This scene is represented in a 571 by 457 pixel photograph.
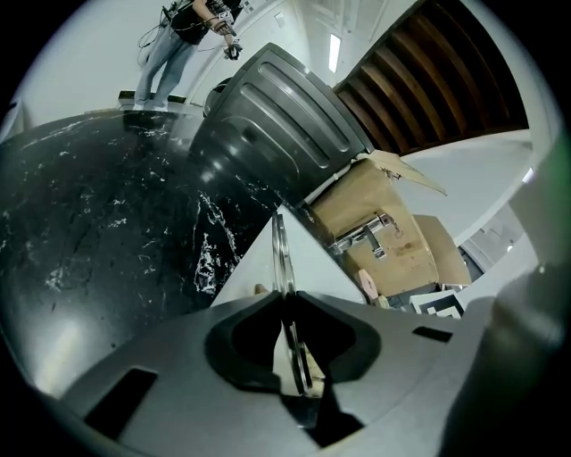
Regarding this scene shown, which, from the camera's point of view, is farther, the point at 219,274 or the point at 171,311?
the point at 219,274

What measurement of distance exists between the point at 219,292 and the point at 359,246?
46.5 centimetres

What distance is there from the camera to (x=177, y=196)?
4.45 inches

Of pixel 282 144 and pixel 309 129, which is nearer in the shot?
pixel 309 129

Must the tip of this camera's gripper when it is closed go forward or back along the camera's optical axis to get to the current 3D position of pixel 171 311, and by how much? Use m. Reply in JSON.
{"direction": "back", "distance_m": 0.044}

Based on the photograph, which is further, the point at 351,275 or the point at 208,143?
the point at 351,275

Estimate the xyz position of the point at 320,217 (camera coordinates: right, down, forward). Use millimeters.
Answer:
(130, -34, 486)

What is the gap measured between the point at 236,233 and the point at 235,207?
4.1 cm

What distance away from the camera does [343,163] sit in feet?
1.486

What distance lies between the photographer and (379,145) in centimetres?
150.7

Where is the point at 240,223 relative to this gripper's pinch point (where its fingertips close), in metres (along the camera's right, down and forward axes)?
(-0.064, -0.057, 0.052)

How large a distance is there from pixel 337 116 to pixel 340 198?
11.11 inches

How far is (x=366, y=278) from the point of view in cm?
44.6

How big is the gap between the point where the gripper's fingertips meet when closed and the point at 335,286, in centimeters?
35.9

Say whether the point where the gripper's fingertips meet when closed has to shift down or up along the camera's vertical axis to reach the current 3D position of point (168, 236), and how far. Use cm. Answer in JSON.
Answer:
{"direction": "up", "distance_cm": 4.6}

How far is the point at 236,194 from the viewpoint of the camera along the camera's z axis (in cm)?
18.7

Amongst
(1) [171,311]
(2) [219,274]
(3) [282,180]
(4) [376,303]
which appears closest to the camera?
(1) [171,311]

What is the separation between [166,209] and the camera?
9.9 centimetres

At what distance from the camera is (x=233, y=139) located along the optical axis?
0.942ft

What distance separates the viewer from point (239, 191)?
196 mm

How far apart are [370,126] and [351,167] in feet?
5.549

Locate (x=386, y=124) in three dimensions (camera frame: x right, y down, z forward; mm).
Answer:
(1267, -1277, 1202)

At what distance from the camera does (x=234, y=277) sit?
133mm

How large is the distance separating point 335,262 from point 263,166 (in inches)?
12.90

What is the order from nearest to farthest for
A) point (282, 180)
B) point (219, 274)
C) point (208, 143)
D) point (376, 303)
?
point (219, 274) < point (208, 143) < point (282, 180) < point (376, 303)

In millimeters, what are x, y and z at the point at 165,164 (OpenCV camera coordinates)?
(-138, -71, 116)

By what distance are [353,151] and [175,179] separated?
0.523 metres
